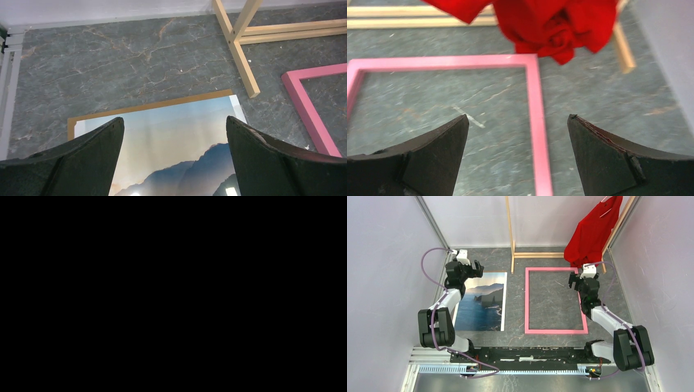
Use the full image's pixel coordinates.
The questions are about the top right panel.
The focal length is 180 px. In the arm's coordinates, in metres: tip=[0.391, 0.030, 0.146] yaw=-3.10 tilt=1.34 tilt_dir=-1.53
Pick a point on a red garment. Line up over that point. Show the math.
Red garment: pixel (551, 24)
Spot straight below the gripper: (517, 148)
Error right in the picture ≈ 0.060 m
Error up in the picture ≈ 0.205 m
Picture right, in the arm's axes = (cos(yaw), sin(yaw)) = (cos(-3.10), sin(-3.10)) = (-0.999, -0.042)
Picture up, in the arm's axes = (-sin(yaw), cos(yaw)) = (0.042, -0.999)
Move = error right × picture right + error up × picture up = 0.060 × (-0.999, -0.042) + 0.205 × (0.042, -0.999) = (-0.051, -0.207) m
Target = tip + move = (0.391, 0.030) + (-0.051, -0.207) = (0.340, -0.177) m
Length of the move = √((-0.051)² + (-0.207)²) = 0.213 m
Lined up before moving (within 0.02 m)? 0.213 ≥ 0.02, so no
